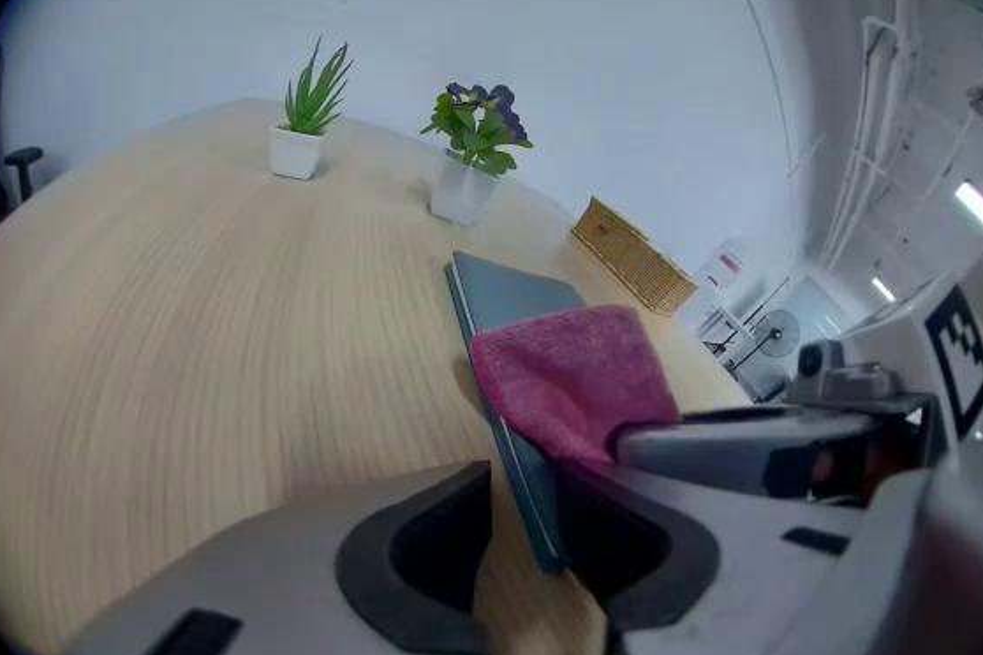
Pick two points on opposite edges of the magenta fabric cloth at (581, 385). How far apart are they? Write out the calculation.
Real size ≈ 7.7 cm
Endpoints: (497, 410), (660, 363)
Apparent size = √((660 − 497)² + (410 − 363)²) = 170 px
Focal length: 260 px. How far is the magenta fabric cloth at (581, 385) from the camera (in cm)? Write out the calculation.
Depth = focal length × real size ÷ apparent size = 260 × 7.7 ÷ 170 = 11.8 cm
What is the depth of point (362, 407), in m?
0.105
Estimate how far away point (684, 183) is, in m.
1.205
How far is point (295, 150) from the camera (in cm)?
17.7
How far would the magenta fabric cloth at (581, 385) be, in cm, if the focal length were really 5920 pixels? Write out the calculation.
Depth = focal length × real size ÷ apparent size = 5920 × 7.7 ÷ 170 = 268.1 cm
